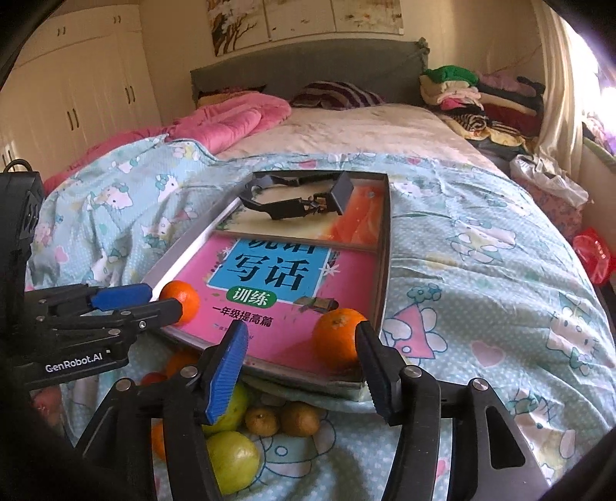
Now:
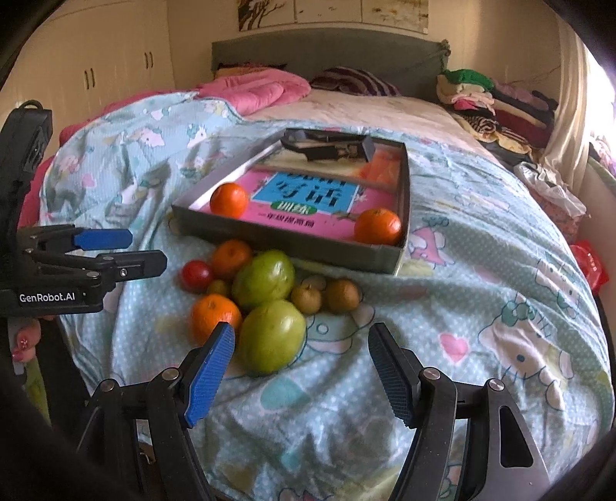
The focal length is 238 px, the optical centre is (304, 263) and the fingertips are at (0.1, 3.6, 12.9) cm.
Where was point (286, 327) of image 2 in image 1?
[235, 464]
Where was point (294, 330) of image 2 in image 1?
[245, 465]
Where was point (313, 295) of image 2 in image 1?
[267, 422]
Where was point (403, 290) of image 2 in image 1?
[369, 415]
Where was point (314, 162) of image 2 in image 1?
[280, 220]
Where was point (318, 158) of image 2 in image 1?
[283, 216]
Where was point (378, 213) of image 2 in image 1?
[337, 325]
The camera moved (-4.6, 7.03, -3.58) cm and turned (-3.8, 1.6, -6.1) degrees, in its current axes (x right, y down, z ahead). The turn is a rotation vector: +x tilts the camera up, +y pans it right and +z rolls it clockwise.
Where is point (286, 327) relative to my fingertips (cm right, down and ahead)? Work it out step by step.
Same point in image 1: (235, 464)
Lens distortion: too large to triangulate
Depth by eye ≈ 14.2 cm
Right of the camera = (x - centre x) × depth / focal length = (286 - 304) × 14.2 / 238 = -1.1 cm
Down from the camera = (y - centre y) × depth / focal length = (327 - 263) × 14.2 / 238 = 3.8 cm
Offset = (right, down, depth) - fingertips = (-1.1, 3.8, 14.2) - (0.1, 3.6, 12.9) = (-1.2, 0.2, 1.3) cm
If I closed now, would that point be between the fingertips? maybe
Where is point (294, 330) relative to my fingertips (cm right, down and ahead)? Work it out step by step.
Same point in image 1: (245, 465)
Lens distortion: too large to triangulate
Depth by eye ≈ 14.4 cm
Right of the camera = (x - centre x) × depth / focal length = (294 - 304) × 14.4 / 238 = -0.6 cm
Down from the camera = (y - centre y) × depth / focal length = (330 - 263) × 14.4 / 238 = 4.1 cm
Offset = (right, down, depth) - fingertips = (-0.6, 4.1, 14.4) - (0.1, 3.6, 12.9) = (-0.7, 0.5, 1.5) cm
If I closed now, would that point be between the fingertips? maybe
